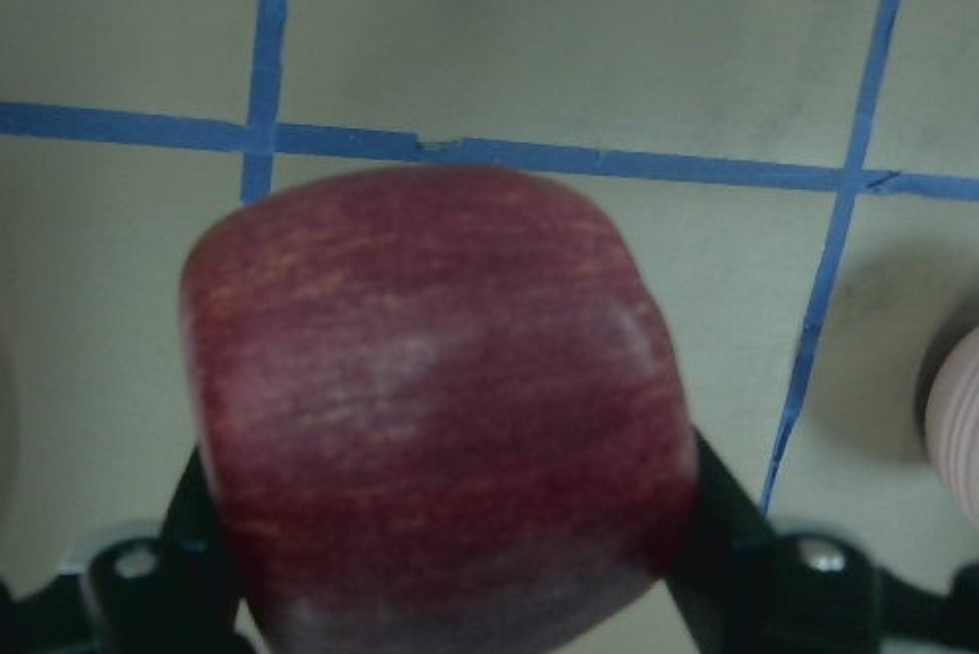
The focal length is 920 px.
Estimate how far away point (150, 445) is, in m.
0.312
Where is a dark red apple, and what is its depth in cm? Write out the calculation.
Location: (447, 435)
Edges: (207, 475), (673, 358)
Size in the image = sqrt((673 - 207)**2 + (475 - 358)**2) = 480 px
True size ~ 6.6 cm
Distance from the camera = focal length * true size / size in the image = 920 * 6.6 / 480 = 12.7 cm
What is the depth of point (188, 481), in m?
0.130
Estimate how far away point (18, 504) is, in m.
0.303
